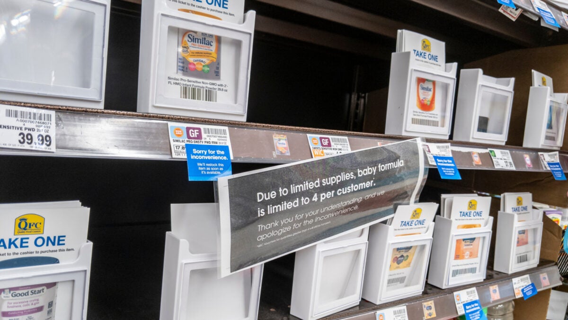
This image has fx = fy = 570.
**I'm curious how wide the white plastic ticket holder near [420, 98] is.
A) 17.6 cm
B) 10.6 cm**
B

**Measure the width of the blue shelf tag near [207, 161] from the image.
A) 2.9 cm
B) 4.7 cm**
B

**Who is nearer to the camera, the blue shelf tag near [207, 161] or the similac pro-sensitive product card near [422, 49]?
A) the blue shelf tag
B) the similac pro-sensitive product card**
A

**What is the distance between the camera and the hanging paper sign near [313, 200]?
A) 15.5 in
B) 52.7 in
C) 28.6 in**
C

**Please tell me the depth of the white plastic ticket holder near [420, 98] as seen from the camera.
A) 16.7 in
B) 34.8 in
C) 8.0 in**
B

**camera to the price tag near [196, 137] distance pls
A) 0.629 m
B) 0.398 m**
A

